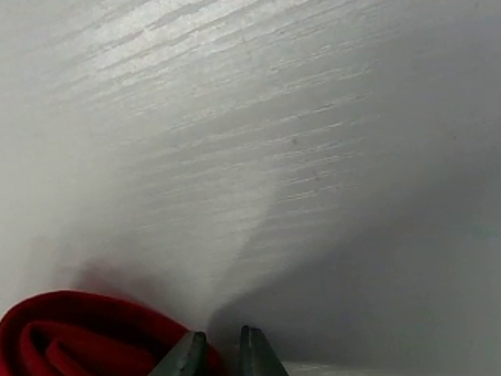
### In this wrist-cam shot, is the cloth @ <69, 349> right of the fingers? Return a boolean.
False

